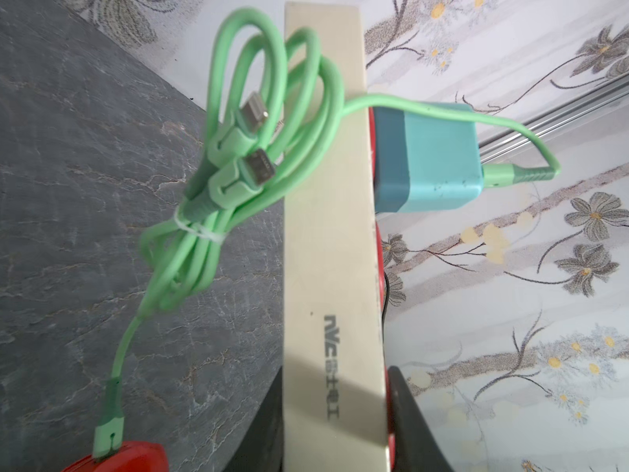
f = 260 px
Prompt: How far apart are the surface at (324, 19) and the surface at (577, 168) in real space, point to point? Answer in centimetres. Answer in JSON.
Response: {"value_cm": 72.1}

Prompt: depth of the teal charger at (436, 158)
Answer in centimetres. Answer in JSON.
Response: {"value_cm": 9.1}

Prompt: whats closer to the camera the surface at (577, 168) or the surface at (154, 105)
Answer in JSON.
Response: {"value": "surface at (154, 105)"}

Prompt: What's the depth to the surface at (324, 19)? Answer in centimetres. Answer in JSON.
Response: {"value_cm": 9.0}

Prompt: If I'm looking through this camera, how far away is the surface at (538, 356)? Answer in centimetres. Answer in JSON.
Response: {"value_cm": 48.9}

Prompt: How far is it from the surface at (467, 378) over to the surface at (538, 356)? Answer in centimetres. Answer in JSON.
Response: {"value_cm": 14.6}

Prompt: Camera distance of the surface at (29, 397)? Answer in centimetres. Answer in JSON.
Response: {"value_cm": 14.5}

Prompt: For this image, determine the depth of the surface at (173, 345). Answer in centimetres. Answer in JSON.
Response: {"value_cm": 21.0}

